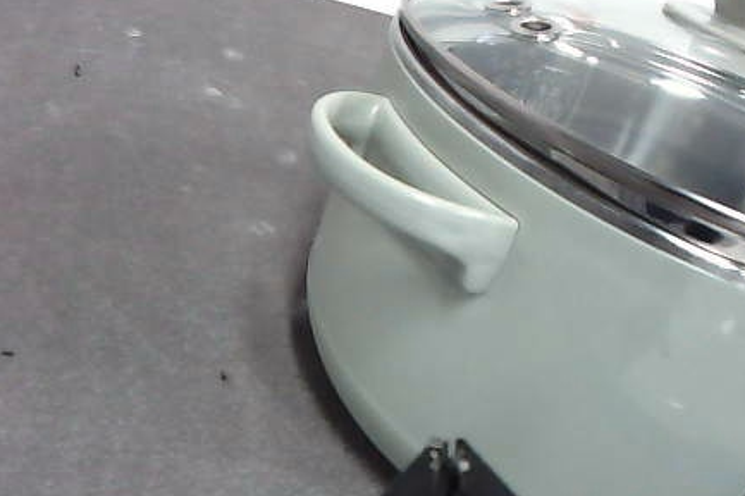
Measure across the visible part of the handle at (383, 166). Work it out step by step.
True span ≈ 7.1 cm
Opposite edges: (316, 103), (496, 273)
Span in pixels = √((496 − 316)² + (273 − 103)²) = 248 px
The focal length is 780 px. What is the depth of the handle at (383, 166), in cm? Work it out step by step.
Distance from the camera = focal length × true span ÷ span in pixels = 780 × 7.1 ÷ 248 = 22.3 cm
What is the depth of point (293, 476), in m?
0.270
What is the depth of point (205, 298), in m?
0.329
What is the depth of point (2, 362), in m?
0.267
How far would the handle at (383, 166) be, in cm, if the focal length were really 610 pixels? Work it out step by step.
Distance from the camera = focal length × true span ÷ span in pixels = 610 × 7.1 ÷ 248 = 17.5 cm
